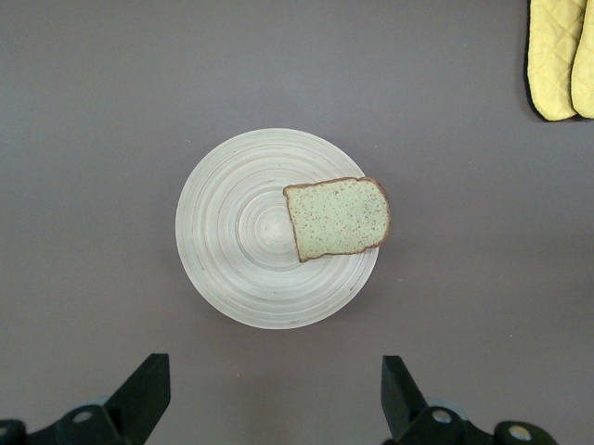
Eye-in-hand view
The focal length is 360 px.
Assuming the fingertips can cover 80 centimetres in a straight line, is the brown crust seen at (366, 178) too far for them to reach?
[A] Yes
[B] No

[B] No

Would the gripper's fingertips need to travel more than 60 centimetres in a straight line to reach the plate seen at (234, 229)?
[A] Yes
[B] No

[B] No

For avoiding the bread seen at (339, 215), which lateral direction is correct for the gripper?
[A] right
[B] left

[B] left

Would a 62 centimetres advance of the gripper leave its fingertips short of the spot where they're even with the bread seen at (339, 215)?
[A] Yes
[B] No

[B] No

